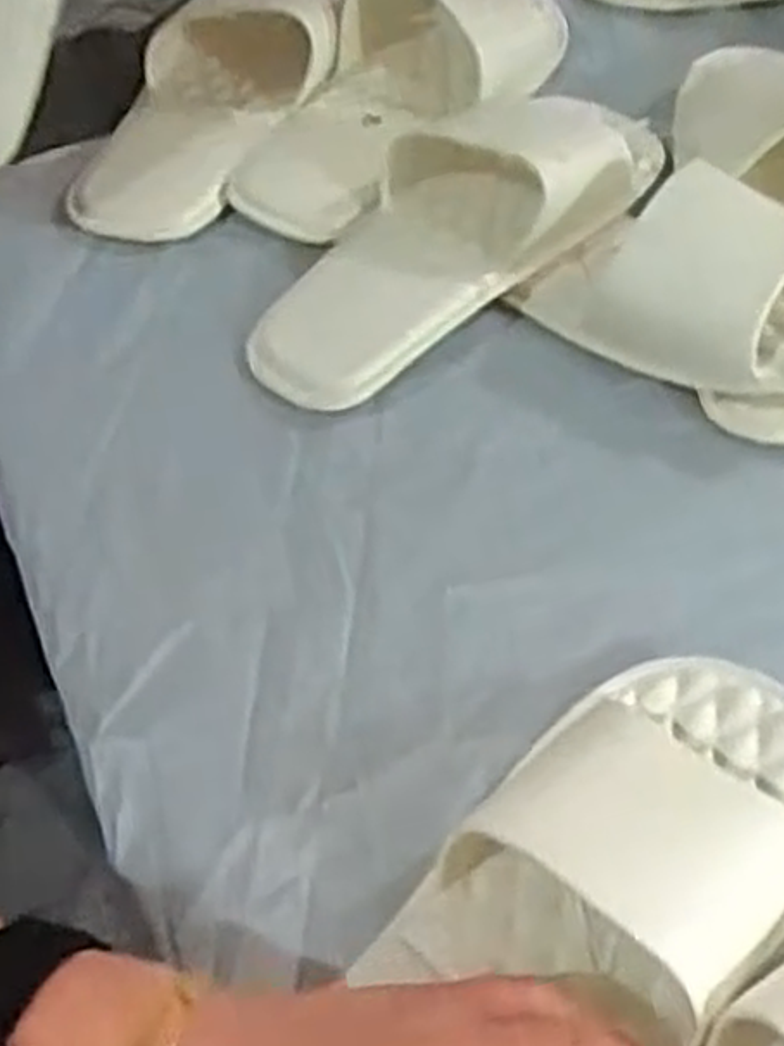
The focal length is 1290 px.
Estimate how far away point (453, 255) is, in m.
0.581
